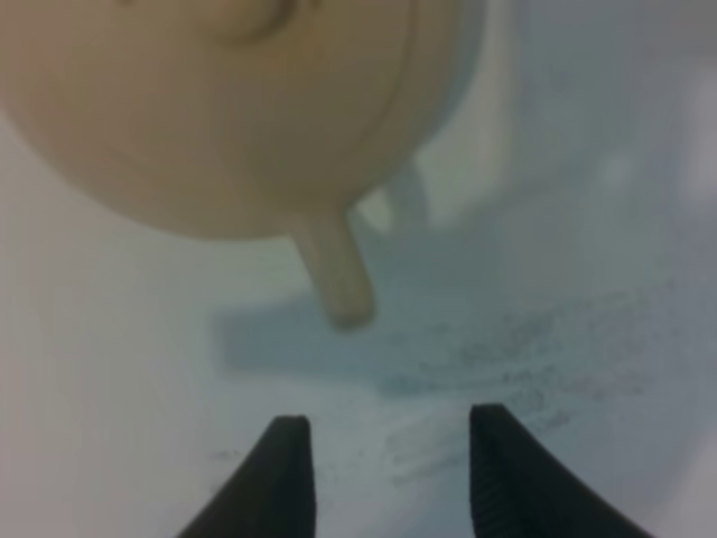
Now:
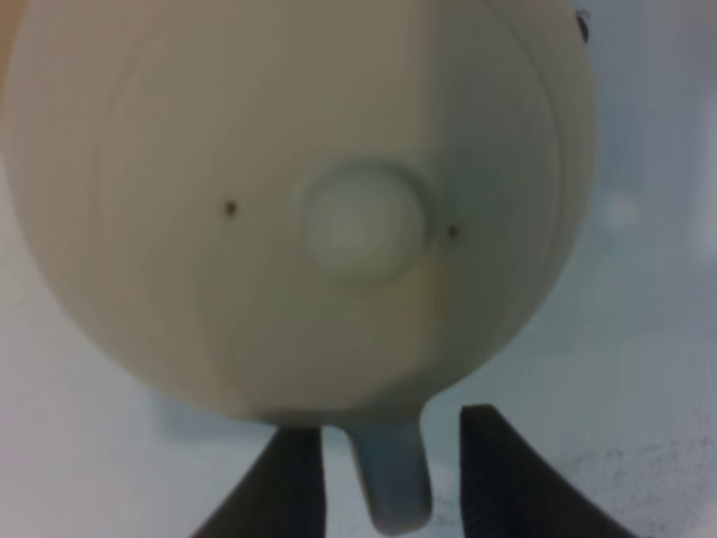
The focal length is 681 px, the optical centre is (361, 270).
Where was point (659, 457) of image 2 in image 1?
[636, 302]
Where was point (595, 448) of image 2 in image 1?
[572, 299]
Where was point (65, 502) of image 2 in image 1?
[93, 402]
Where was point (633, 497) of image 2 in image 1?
[618, 345]
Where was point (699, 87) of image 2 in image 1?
out of view
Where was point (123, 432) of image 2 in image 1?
[134, 327]
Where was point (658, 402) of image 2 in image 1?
[624, 246]
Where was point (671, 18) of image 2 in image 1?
out of view
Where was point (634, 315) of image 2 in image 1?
[584, 159]
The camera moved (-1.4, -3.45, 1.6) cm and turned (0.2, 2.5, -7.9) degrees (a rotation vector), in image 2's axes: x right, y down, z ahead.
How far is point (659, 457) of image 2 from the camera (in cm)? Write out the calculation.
Same point in image 1: (636, 302)
Lens distortion: small
With the camera's turn undone = (636, 302) rotated by (-0.2, -2.5, 7.9) degrees = (595, 339)
Shift in y = 339 − 457 = -118 px
Pixels from centre = 339 − 270 = 69 px
Depth = (focal length × move down − pixels from centre × move ahead) / shift = (681 × (-3.45) − 69 × 1.6) / (-118) = (-2349.45 − 110.4) / (-118) = -2459.85 / (-118) = 20.8 cm
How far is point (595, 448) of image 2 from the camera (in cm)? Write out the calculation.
Same point in image 1: (572, 299)
Lens distortion: small
With the camera's turn undone = (572, 299) rotated by (-0.2, -2.5, 7.9) degrees = (534, 327)
Shift in y = 327 − 448 = -121 px
Pixels from centre = 327 − 270 = 57 px
Depth = (focal length × move down − pixels from centre × move ahead) / shift = (681 × (-3.45) − 57 × 1.6) / (-121) = (-2349.45 − 91.2) / (-121) = -2440.65 / (-121) = 20.2 cm
